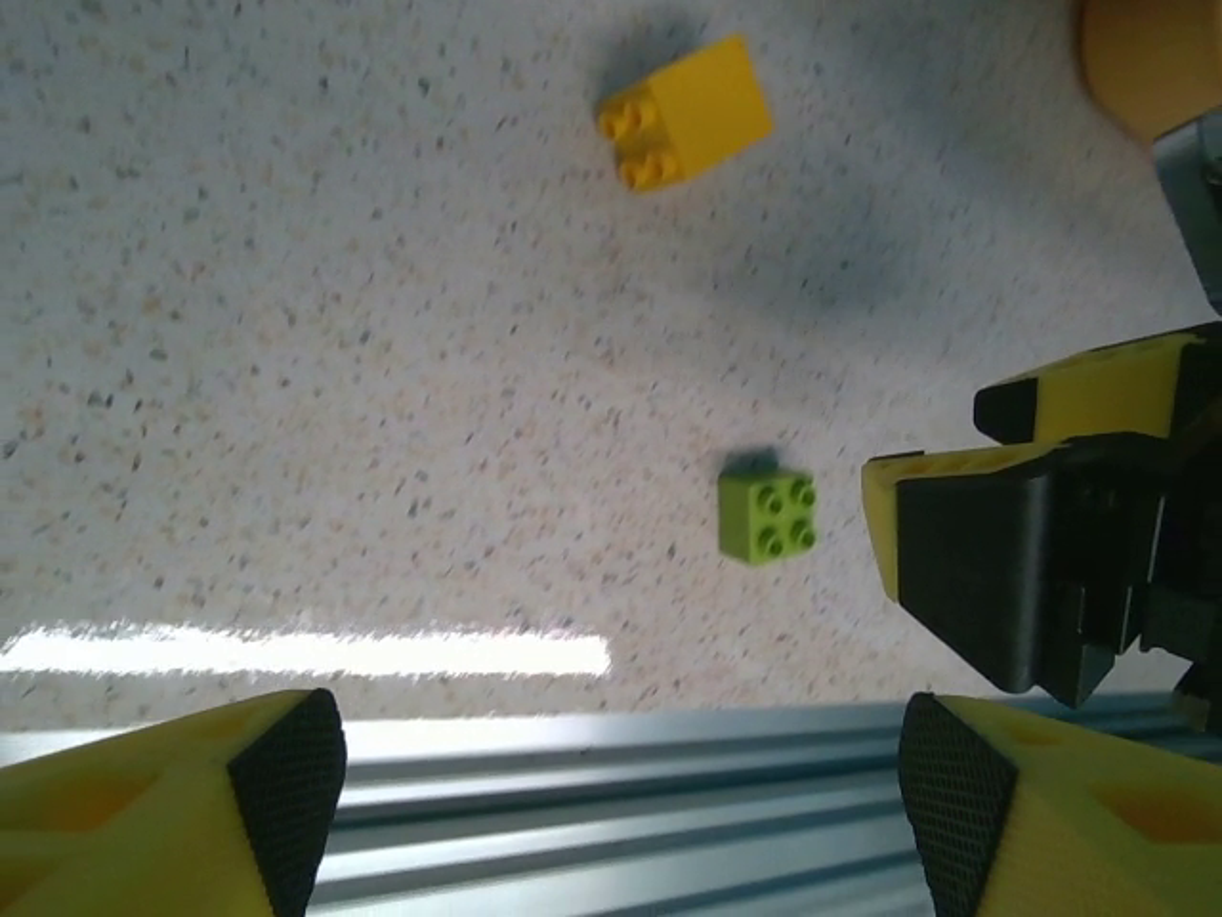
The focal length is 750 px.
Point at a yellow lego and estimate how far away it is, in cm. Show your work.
Position in the image: (680, 115)
Endpoints: (615, 153), (757, 82)
Apparent size = sqrt((757 - 615)^2 + (153 - 82)^2) = 159 px
Real size ≈ 4.9 cm
Depth = focal length * real size / apparent size = 750 * 4.9 / 159 = 23.1 cm
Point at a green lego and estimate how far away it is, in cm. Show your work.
Position in the image: (770, 518)
Endpoints: (718, 518), (814, 518)
Apparent size = 814 - 718 = 96 px
Real size ≈ 3.7 cm
Depth = focal length * real size / apparent size = 750 * 3.7 / 96 = 28.9 cm
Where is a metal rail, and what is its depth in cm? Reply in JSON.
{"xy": [573, 803], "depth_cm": 28.0}
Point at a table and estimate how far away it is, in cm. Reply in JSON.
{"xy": [287, 383], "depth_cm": 20.7}
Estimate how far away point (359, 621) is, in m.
0.226
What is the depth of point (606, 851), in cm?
28.6
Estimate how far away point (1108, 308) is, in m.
0.405
